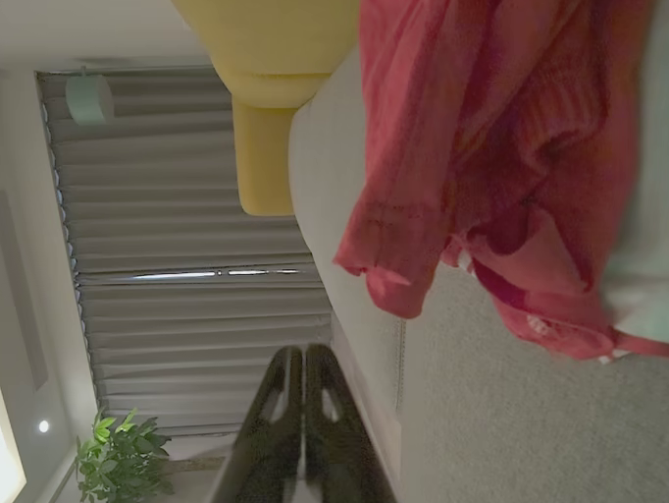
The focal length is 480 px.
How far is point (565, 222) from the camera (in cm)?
13.7
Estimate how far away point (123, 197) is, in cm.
359.5
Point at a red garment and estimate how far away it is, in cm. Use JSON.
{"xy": [505, 14], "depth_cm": 11.3}
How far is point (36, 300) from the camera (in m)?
3.710
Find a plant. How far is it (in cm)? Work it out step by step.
Pixel: (122, 456)
Edges: (81, 497), (160, 434)
Size in the image = sqrt((160 - 81)^2 + (497 - 434)^2) = 101 px
Actual size ≈ 70.2 cm
Depth = focal length * actual size / size in the image = 480 * 70.2 / 101 = 333.6 cm
